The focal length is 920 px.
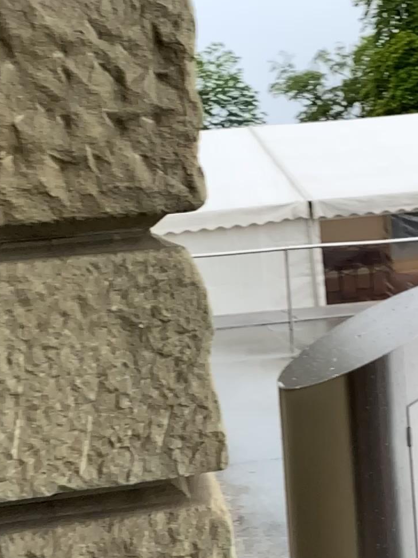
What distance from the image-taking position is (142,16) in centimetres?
172

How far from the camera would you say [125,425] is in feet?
5.87

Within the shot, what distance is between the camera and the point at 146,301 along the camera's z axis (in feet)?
5.86

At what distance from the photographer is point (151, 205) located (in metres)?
1.77

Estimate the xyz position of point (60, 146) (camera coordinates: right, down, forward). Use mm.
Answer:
(-277, -249, 1737)

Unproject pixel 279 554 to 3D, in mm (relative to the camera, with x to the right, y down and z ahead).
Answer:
(319, 1229, 4150)

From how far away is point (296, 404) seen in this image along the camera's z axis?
220 centimetres

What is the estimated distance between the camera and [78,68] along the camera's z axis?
1.73 m

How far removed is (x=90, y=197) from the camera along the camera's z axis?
68.4 inches

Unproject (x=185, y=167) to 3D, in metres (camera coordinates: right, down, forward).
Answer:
(-0.05, -0.21, 1.77)

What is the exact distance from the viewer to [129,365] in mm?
1790

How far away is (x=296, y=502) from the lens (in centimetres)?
223
